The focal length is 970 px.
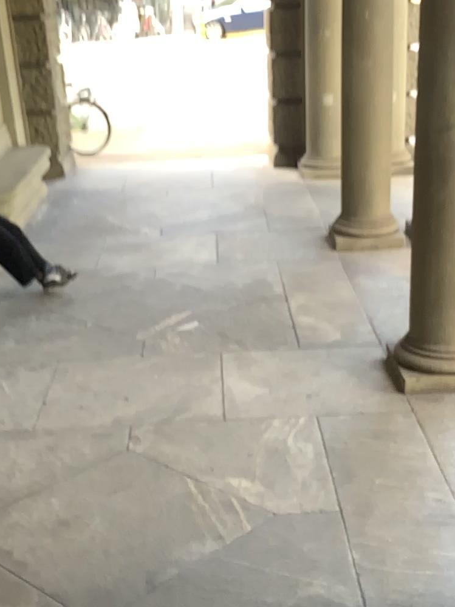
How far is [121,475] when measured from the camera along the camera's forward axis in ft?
14.8

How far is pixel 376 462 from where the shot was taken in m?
4.52

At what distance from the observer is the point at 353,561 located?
12.4 ft

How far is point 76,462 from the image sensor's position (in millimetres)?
4665

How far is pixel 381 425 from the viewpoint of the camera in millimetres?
4857
